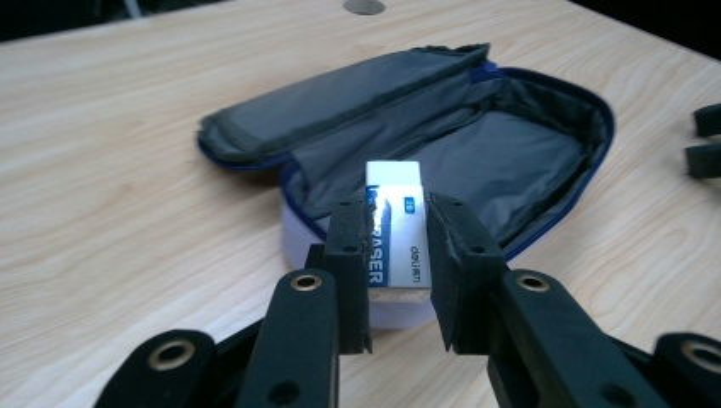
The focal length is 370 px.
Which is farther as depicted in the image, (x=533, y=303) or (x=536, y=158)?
(x=536, y=158)

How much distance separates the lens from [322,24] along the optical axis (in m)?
0.40

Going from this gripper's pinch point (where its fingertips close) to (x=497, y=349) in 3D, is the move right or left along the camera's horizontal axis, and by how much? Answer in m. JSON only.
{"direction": "right", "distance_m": 0.018}

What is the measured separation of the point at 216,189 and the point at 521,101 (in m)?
0.24

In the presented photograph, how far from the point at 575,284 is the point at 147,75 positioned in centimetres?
35.9

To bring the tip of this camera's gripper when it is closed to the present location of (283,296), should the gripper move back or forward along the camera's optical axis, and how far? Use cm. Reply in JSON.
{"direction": "back", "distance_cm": 4.8}

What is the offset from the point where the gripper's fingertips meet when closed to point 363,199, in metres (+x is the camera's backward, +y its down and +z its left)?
(0.018, -0.009, 0.009)

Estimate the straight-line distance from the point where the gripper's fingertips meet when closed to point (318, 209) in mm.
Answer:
121

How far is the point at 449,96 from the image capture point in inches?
11.03

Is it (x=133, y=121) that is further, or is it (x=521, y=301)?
(x=133, y=121)

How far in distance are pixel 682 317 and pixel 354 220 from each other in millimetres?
216

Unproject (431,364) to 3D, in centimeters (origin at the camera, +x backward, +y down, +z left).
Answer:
(-17.4, 7.6, -3.3)

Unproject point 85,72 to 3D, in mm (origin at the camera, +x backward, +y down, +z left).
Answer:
(-313, -113, 235)

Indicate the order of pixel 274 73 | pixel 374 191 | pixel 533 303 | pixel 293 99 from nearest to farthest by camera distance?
1. pixel 533 303
2. pixel 374 191
3. pixel 293 99
4. pixel 274 73

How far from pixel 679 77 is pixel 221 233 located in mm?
453

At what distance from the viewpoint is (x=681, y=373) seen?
0.05m

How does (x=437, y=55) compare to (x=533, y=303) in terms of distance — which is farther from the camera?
(x=437, y=55)

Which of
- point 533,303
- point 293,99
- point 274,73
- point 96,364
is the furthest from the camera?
point 274,73

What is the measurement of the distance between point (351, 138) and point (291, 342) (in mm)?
196

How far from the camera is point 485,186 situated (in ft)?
0.82

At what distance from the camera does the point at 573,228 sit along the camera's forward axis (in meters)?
0.23

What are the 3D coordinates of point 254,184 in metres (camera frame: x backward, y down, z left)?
(-0.242, -0.013, 0.070)

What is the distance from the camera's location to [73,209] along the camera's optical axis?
219 mm

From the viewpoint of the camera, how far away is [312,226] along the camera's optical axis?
0.535ft

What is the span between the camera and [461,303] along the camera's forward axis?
75 mm

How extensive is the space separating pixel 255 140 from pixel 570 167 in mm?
205

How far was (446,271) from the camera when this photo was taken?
0.263 ft
